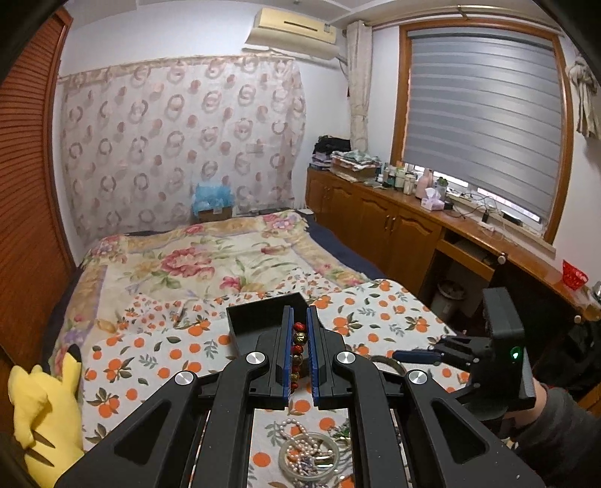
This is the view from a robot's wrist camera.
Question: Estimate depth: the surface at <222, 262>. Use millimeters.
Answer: 1071 millimeters

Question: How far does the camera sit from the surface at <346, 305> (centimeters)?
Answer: 45.5 centimeters

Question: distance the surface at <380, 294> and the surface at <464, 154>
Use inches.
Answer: 61.7 inches

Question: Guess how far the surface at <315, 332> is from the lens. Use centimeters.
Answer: 9.7 centimeters

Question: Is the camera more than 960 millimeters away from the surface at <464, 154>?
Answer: Yes

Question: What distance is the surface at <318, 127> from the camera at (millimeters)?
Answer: 2102 millimeters

